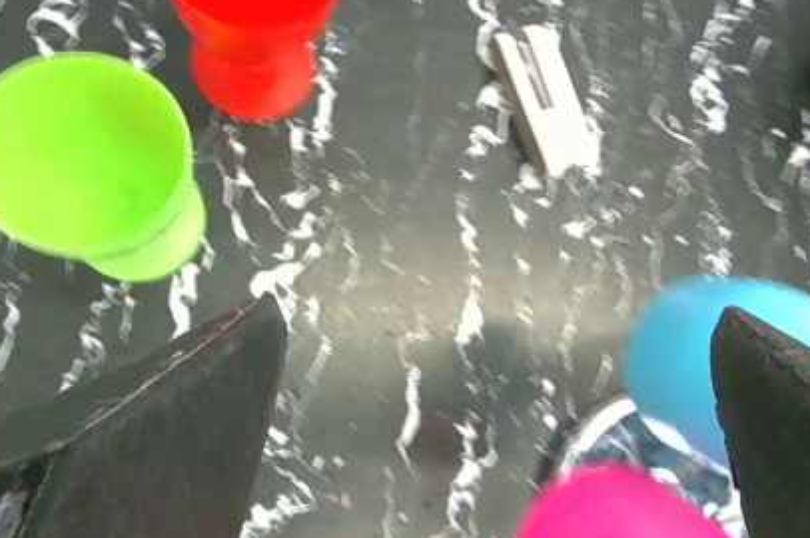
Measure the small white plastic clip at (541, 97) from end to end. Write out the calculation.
True span ≈ 10.3 cm
Edge pixels: (519, 30), (566, 170)
Span in pixels = √((566 - 519)² + (170 - 30)²) = 148 px
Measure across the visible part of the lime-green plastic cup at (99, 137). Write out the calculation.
True span ≈ 8.3 cm
Edge pixels: (56, 255), (127, 62)
Span in pixels = √((127 - 56)² + (255 - 62)²) = 206 px
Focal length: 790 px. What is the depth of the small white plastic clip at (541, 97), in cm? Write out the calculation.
Distance = focal length · true span / span in pixels = 790 · 10.3 / 148 = 55.0 cm
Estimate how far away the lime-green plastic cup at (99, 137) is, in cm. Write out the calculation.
Distance = focal length · true span / span in pixels = 790 · 8.3 / 206 = 31.8 cm
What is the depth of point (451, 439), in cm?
49.7
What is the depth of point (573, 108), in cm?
53.2
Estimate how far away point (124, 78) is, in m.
0.323
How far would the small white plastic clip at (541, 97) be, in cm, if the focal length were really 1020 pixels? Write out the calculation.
Distance = focal length · true span / span in pixels = 1020 · 10.3 / 148 = 71.0 cm
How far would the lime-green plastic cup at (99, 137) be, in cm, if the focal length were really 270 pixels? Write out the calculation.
Distance = focal length · true span / span in pixels = 270 · 8.3 / 206 = 10.9 cm
